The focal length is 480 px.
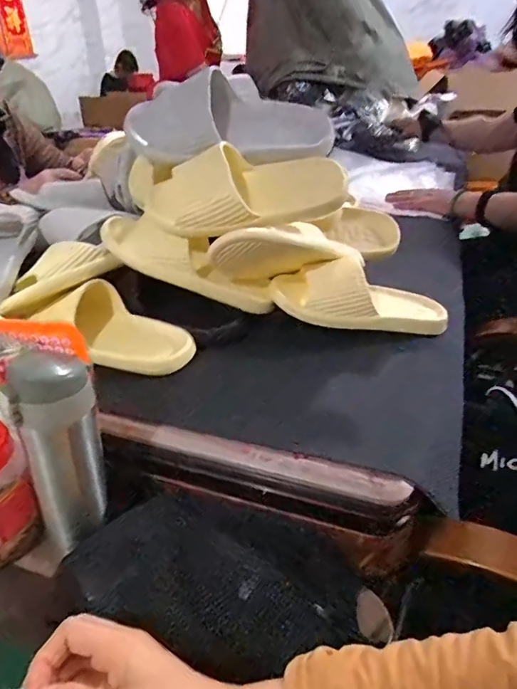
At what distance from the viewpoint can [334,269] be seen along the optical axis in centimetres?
60.8

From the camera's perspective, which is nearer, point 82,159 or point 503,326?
point 503,326

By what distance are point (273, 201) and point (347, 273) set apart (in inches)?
5.23

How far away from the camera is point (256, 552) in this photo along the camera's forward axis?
501 mm

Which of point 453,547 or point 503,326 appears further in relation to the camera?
point 503,326

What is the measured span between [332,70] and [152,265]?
50.34 inches

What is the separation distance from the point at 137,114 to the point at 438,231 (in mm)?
758

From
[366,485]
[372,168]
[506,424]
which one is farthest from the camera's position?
[372,168]

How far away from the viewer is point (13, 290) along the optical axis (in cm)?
63.7

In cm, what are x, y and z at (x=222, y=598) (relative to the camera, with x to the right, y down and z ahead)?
(-3.7, 25.9, 48.9)

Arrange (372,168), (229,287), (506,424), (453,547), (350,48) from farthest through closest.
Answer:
(350,48)
(372,168)
(506,424)
(229,287)
(453,547)

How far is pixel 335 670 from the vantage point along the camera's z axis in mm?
322

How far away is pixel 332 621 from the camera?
467mm

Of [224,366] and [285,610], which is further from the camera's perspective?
[224,366]

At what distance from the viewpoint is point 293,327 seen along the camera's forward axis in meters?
0.617

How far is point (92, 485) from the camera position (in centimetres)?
47.1

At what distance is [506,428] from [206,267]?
0.581 m

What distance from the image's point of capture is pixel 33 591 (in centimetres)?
46.2

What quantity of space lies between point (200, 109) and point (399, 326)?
14.65 inches

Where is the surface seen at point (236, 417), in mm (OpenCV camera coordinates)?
(-30, 99, 652)

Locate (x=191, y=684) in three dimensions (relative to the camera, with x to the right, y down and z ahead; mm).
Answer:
(-43, 220, 309)

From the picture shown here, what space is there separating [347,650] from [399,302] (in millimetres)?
430

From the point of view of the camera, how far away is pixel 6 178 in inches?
46.79
